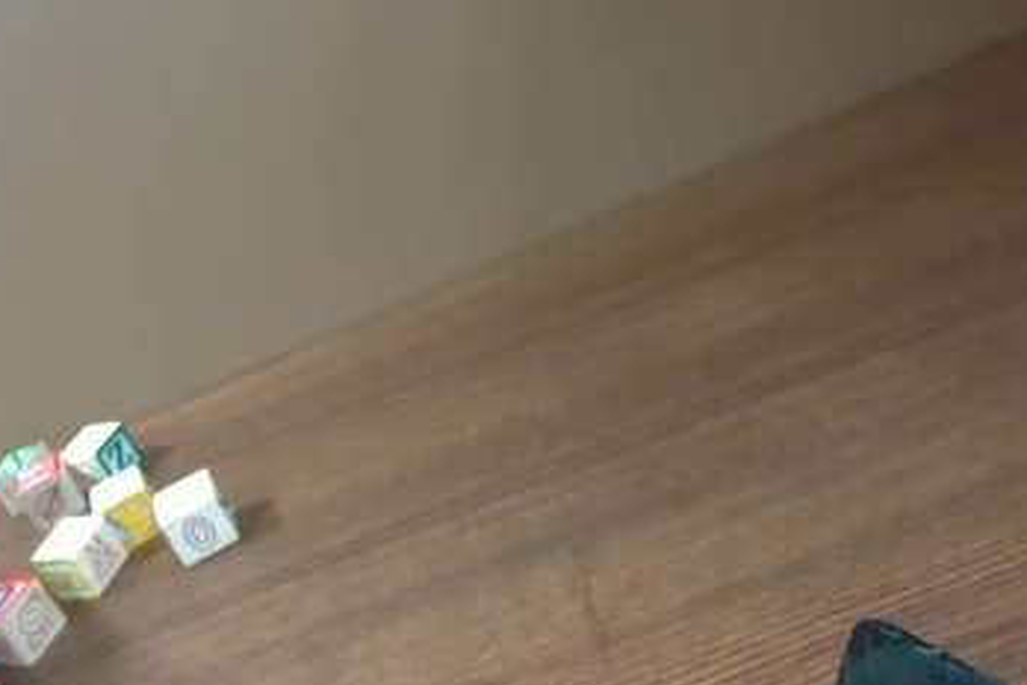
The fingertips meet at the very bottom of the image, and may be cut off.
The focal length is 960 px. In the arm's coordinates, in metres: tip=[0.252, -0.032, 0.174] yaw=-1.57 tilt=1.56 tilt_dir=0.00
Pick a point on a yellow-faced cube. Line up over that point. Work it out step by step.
Yellow-faced cube: at (125, 494)
Spot straight below the gripper: below the picture
Gap right in the picture ≈ -0.208 m
Gap up in the picture ≈ 0.337 m
Picture right, in the arm's axes = (cos(yaw), sin(yaw)) = (cos(-1.57), sin(-1.57)) = (0.001, -1.000)
Picture up, in the arm's axes = (-sin(yaw), cos(yaw)) = (1.000, 0.001)
Move = gap right × picture right + gap up × picture up = -0.208 × (0.001, -1.000) + 0.337 × (1.000, 0.001) = (0.337, 0.208) m
New position = tip + move = (0.252, -0.032) + (0.337, 0.208) = (0.589, 0.176) m
Length of the move = √(0.337² + 0.208²) = 0.396 m
Already lined up (within 0.02 m)? 0.396 ≥ 0.02, so no
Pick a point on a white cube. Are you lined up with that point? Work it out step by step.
White cube: at (196, 521)
Spot straight below the gripper: below the picture
Gap right in the picture ≈ -0.165 m
Gap up in the picture ≈ 0.304 m
Picture right, in the arm's axes = (cos(yaw), sin(yaw)) = (cos(-1.57), sin(-1.57)) = (0.001, -1.000)
Picture up, in the arm's axes = (-sin(yaw), cos(yaw)) = (1.000, 0.001)
Move = gap right × picture right + gap up × picture up = -0.165 × (0.001, -1.000) + 0.304 × (1.000, 0.001) = (0.304, 0.165) m
New position = tip + move = (0.252, -0.032) + (0.304, 0.165) = (0.556, 0.133) m
Length of the move = √(0.304² + 0.165²) = 0.346 m
Lined up (within 0.02 m)? 0.346 ≥ 0.02, so no
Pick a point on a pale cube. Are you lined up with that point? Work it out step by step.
Pale cube: at (78, 556)
Spot straight below the gripper: below the picture
Gap right in the picture ≈ -0.229 m
Gap up in the picture ≈ 0.303 m
Picture right, in the arm's axes = (cos(yaw), sin(yaw)) = (cos(-1.57), sin(-1.57)) = (0.001, -1.000)
Picture up, in the arm's axes = (-sin(yaw), cos(yaw)) = (1.000, 0.001)
Move = gap right × picture right + gap up × picture up = -0.229 × (0.001, -1.000) + 0.303 × (1.000, 0.001) = (0.303, 0.229) m
New position = tip + move = (0.252, -0.032) + (0.303, 0.229) = (0.555, 0.197) m
Length of the move = √(0.303² + 0.229²) = 0.380 m
Lined up (within 0.02 m)? 0.380 ≥ 0.02, so no
